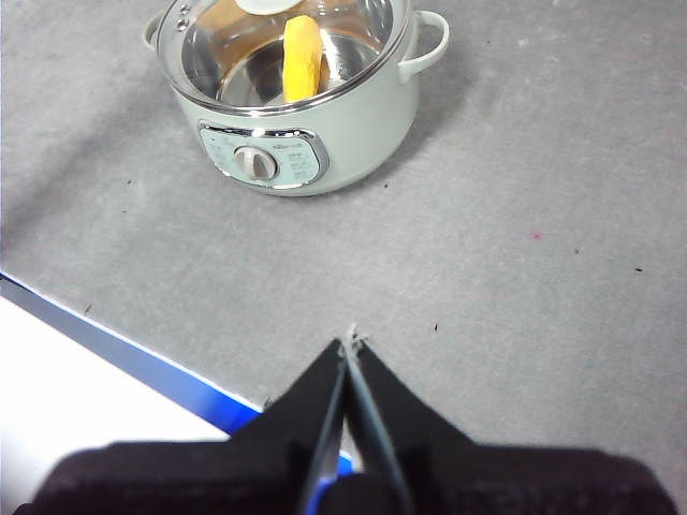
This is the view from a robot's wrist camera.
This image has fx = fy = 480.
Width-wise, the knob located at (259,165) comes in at 3.9 cm.
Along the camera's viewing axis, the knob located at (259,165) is 44.0 cm out.
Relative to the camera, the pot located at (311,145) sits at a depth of 42.7 cm.
